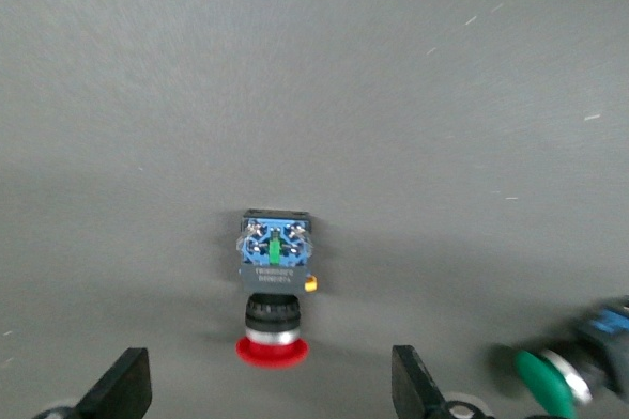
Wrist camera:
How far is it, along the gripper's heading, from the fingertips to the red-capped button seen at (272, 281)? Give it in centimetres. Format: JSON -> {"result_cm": 4.1}
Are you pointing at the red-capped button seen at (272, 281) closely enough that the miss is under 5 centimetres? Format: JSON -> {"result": true}
